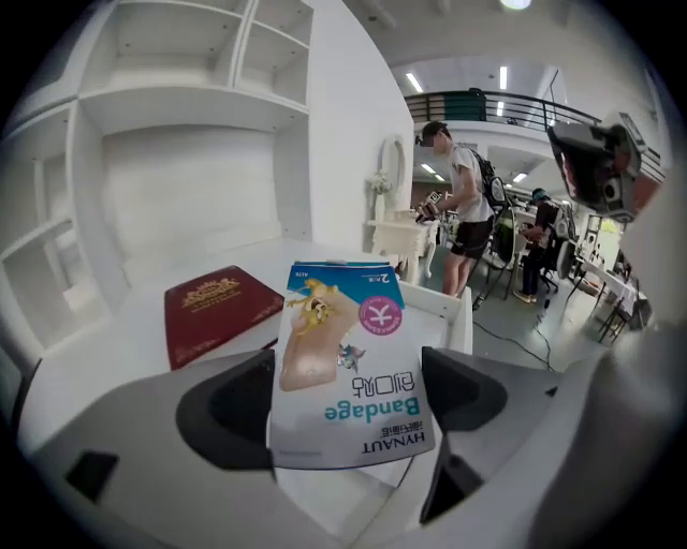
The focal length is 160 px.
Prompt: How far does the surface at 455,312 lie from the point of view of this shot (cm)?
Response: 38.1 cm.

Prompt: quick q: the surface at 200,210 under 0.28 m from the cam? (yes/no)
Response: No.

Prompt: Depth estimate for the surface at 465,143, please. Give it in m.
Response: 2.441 m.

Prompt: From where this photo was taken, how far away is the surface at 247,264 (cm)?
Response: 44.6 cm.

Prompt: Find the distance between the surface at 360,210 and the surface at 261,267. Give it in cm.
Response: 101.4 cm.

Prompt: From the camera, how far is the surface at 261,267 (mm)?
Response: 428 mm.

